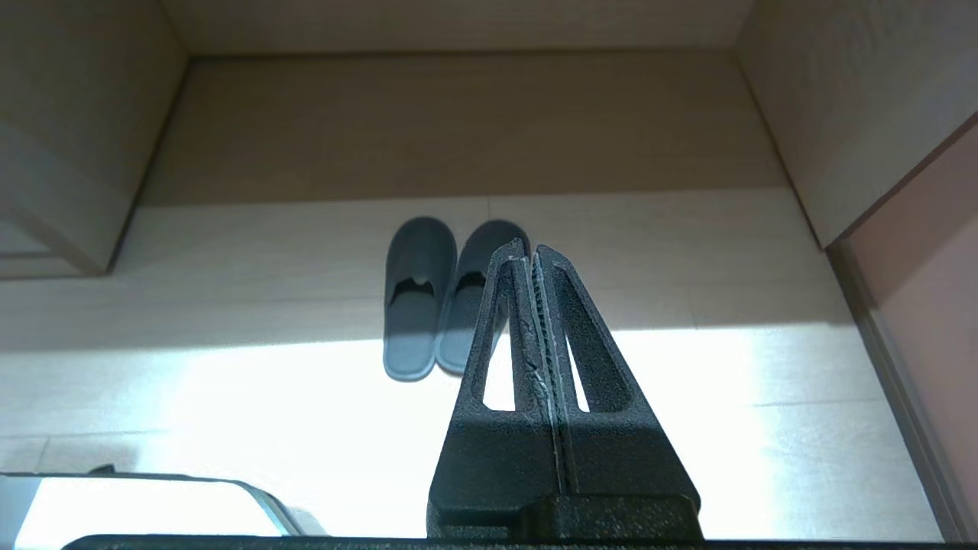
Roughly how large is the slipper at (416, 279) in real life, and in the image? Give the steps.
Real size: about 26.5 cm
Edge pixels: (395, 379), (430, 217)
Size in pixels = sqrt((430 - 395)^2 + (379 - 217)^2) = 166 px
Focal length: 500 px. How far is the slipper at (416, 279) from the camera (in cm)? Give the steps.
Depth = focal length * real size / size in pixels = 500 * 26.5 / 166 = 79.8 cm
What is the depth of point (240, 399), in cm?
69.2
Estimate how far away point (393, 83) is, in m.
0.997
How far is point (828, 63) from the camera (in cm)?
77.1
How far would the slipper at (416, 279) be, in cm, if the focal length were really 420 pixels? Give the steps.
Depth = focal length * real size / size in pixels = 420 * 26.5 / 166 = 67.0 cm
